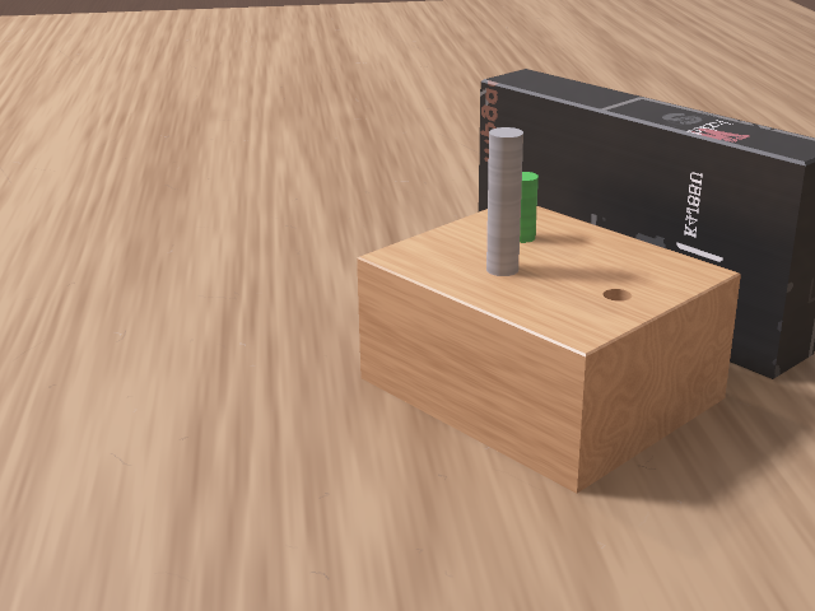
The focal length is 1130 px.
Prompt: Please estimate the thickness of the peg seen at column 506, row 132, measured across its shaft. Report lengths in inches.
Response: 0.3

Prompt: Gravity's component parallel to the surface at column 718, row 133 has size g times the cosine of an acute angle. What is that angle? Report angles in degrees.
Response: 89

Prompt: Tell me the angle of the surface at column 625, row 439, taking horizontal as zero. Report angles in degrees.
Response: 90

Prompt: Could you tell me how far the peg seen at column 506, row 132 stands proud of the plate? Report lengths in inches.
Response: 1.5

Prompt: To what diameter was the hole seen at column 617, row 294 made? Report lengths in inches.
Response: 0.3

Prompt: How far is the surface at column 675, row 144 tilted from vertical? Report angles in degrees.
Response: 0

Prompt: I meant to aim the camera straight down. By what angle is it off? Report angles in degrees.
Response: 64

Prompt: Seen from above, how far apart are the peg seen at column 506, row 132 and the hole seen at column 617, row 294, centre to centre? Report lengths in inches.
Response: 1.3

